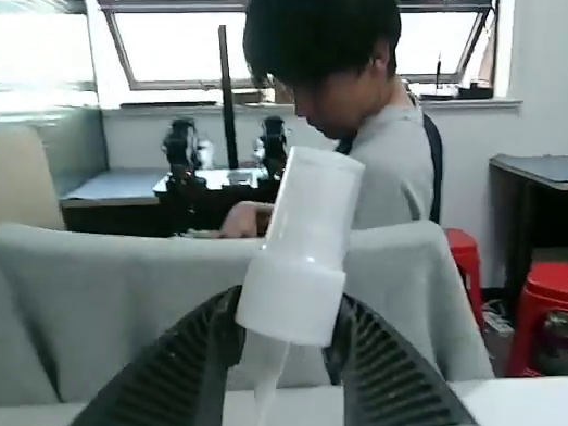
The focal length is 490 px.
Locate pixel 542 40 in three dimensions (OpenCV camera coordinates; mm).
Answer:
(1283, -855, 2400)

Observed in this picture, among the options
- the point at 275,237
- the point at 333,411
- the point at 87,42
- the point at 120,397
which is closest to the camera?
the point at 120,397

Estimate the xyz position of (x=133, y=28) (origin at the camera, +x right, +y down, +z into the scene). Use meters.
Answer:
(-0.708, -0.865, 2.371)

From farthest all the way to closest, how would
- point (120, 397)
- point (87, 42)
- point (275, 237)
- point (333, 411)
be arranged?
point (87, 42), point (333, 411), point (275, 237), point (120, 397)

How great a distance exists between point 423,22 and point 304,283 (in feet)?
8.408

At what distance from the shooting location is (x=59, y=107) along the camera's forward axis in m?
1.919

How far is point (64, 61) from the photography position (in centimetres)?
200.8

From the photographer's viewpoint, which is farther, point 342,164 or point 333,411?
point 333,411

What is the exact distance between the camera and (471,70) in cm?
246.0

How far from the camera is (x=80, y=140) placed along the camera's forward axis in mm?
2087

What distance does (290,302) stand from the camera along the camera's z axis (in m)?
0.119

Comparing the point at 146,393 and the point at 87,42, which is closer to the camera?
the point at 146,393

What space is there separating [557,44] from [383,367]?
2.810 m

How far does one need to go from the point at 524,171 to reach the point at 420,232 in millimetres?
1852

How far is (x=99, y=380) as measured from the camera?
0.590 metres

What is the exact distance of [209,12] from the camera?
2.318 metres

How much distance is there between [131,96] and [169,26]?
0.376m

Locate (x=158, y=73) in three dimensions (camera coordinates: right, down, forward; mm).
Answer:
(-608, -675, 2425)

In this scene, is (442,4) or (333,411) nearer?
(333,411)

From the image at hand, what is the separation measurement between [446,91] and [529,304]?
3.976 feet

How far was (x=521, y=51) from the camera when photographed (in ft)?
7.904

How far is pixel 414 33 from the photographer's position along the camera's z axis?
2419 millimetres
